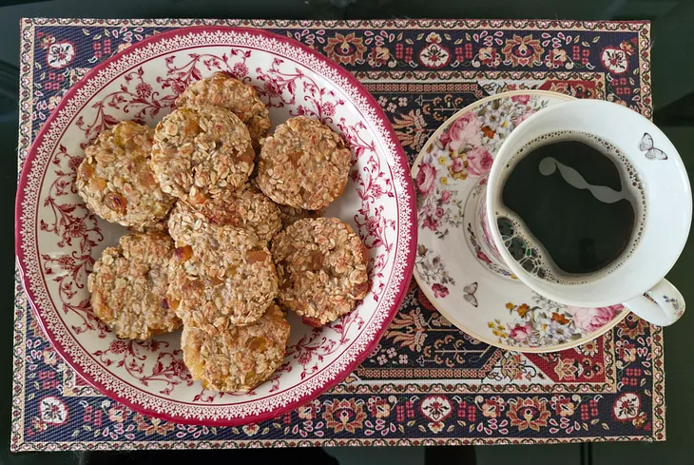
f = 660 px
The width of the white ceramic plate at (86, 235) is 0.220 m.
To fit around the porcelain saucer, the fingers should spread 0.155 m.
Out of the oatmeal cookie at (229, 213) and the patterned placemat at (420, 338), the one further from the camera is the patterned placemat.
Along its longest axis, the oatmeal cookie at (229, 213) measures 0.060 m.
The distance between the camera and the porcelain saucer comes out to 0.428 m.
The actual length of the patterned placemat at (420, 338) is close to 0.430 m.
